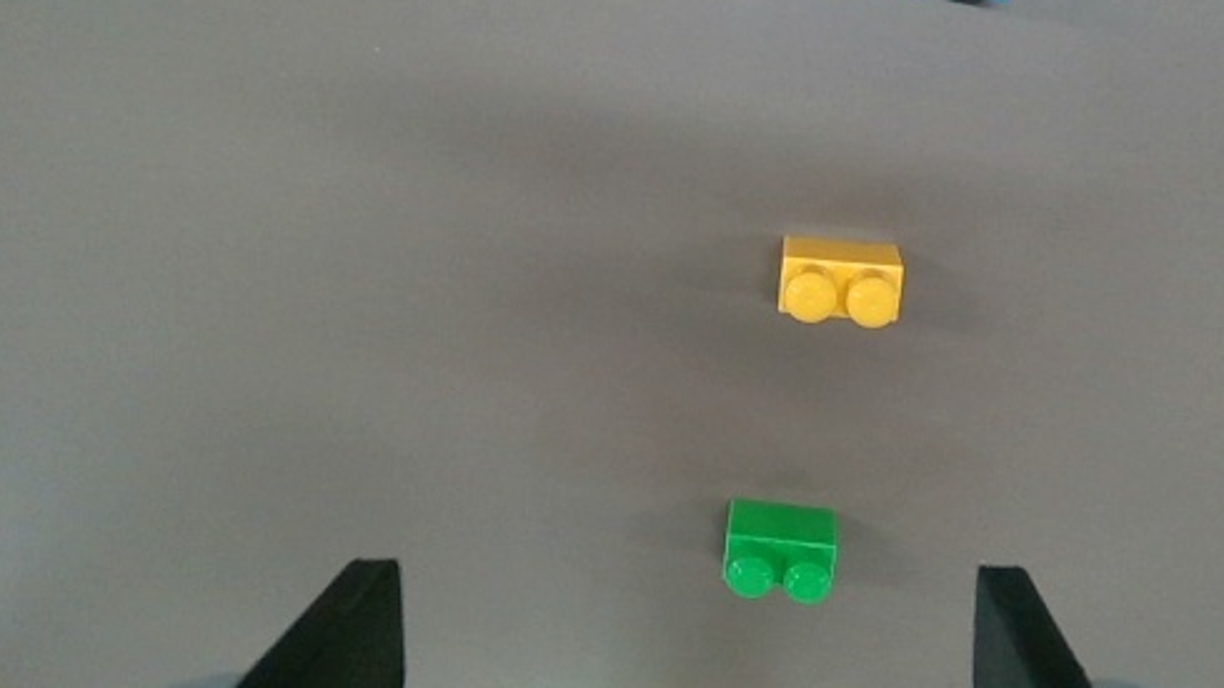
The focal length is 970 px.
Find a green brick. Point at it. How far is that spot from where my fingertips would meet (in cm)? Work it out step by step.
Where the fingertips would meet: at (692, 585), depth ≈ 16.4 cm
Green brick: at (777, 544), depth ≈ 54.9 cm
Ahead = object depth - fingertip depth = 54.9 - 16.4 = 38.5 cm
Right of the fingertips ≈ 2.4 cm
Down from the fingertips ≈ 12.2 cm
Straight-line distance = √(ahead² + right² + down²) = √(38.5² + 2.4² + 12.2²) = 40.5 cm
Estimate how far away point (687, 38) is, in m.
0.508
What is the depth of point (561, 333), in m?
0.559
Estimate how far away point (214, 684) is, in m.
0.636
